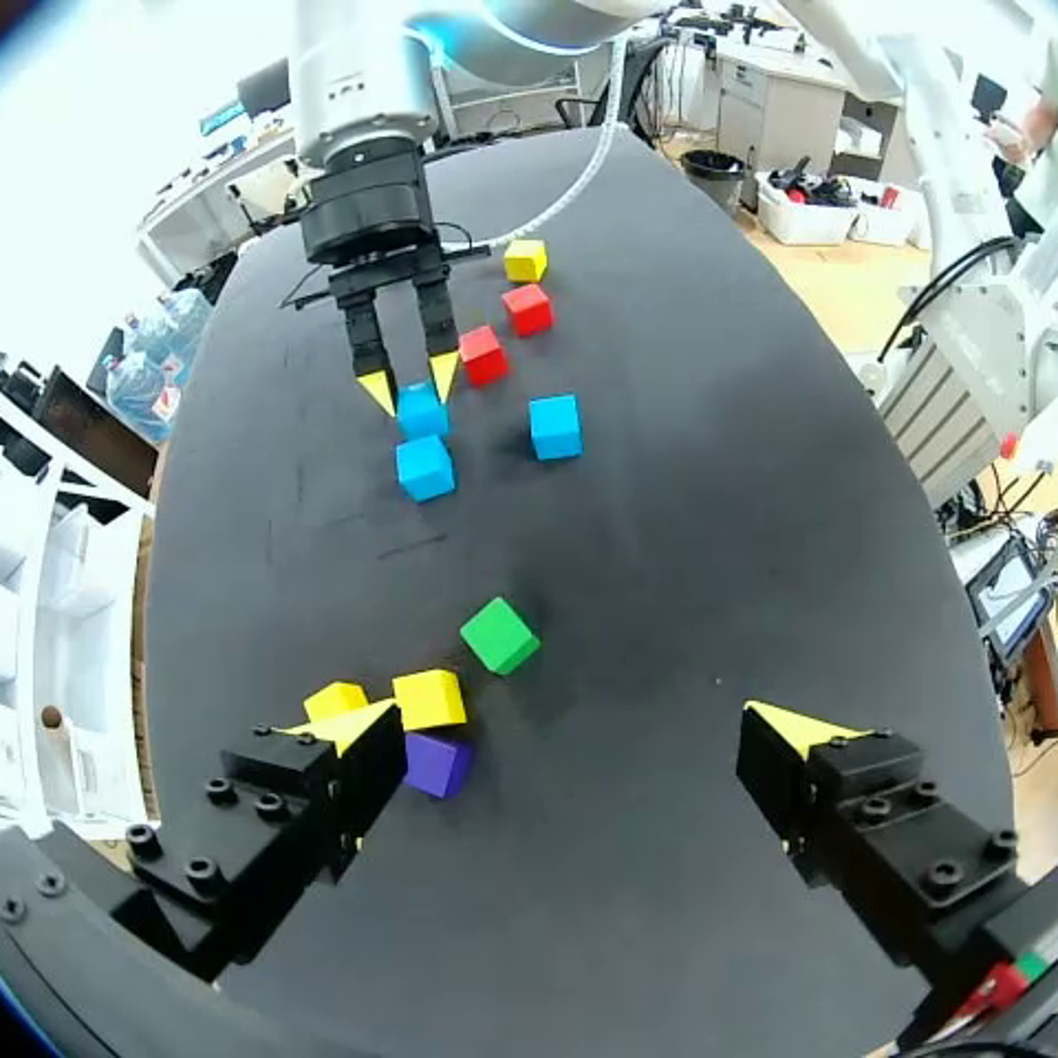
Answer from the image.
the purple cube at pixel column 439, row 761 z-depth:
22cm
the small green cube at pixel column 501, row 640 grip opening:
3cm
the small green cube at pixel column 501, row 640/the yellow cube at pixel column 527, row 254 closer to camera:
the small green cube
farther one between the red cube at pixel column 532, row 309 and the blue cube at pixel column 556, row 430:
the red cube
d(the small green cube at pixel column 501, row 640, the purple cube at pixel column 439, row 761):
8cm
